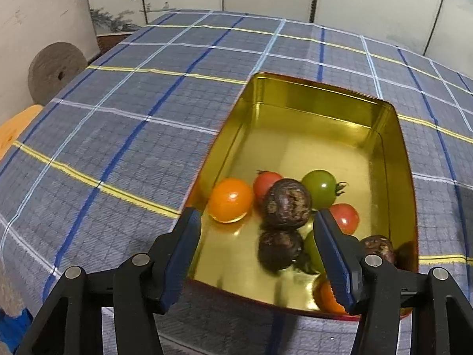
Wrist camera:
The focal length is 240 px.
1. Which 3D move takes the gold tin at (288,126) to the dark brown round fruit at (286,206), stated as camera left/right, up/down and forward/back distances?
0.017 m left / 0.068 m down / 0.114 m back
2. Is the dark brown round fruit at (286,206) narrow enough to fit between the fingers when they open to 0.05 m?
yes
